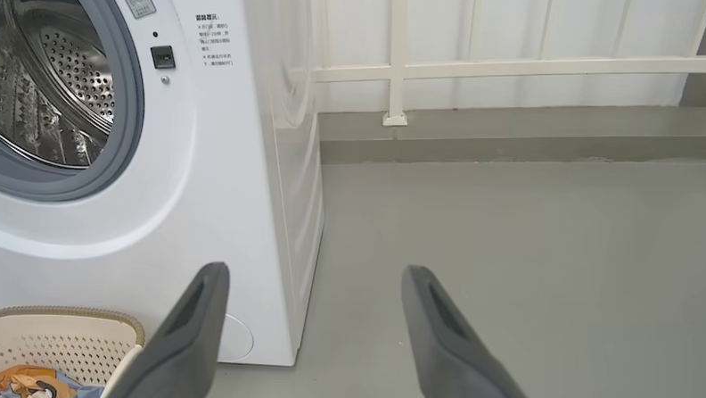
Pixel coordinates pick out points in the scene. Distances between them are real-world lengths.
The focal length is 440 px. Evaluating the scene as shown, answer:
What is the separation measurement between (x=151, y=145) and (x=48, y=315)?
322 millimetres

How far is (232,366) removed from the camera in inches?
25.95

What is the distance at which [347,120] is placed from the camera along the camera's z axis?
1369mm

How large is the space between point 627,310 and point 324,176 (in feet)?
2.392

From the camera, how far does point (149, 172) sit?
0.492m

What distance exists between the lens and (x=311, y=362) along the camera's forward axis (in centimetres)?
66.8

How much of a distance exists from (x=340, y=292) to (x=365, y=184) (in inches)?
16.81

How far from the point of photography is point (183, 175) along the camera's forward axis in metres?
0.480

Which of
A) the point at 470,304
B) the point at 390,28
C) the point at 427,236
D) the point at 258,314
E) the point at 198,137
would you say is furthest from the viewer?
the point at 390,28

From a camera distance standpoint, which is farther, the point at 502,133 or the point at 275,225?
the point at 502,133

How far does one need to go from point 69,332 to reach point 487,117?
1.199 metres

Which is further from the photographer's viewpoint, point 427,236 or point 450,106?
point 450,106

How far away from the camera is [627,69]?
121.9 cm

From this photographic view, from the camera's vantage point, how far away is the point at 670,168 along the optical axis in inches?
47.17

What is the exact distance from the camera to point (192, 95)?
1.440 feet

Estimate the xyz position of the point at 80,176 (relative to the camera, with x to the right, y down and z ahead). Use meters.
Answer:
(-0.324, -0.028, 0.499)

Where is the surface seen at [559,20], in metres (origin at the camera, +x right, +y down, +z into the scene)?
(0.540, -0.469, 1.239)

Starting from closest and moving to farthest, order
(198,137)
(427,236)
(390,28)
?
(198,137), (427,236), (390,28)

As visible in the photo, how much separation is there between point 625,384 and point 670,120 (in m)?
0.946

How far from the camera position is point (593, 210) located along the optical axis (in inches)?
40.69

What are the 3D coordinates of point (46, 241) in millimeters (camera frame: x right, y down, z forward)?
(-406, 56, 549)

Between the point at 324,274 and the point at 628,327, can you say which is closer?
the point at 628,327

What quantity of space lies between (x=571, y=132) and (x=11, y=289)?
1.292 m
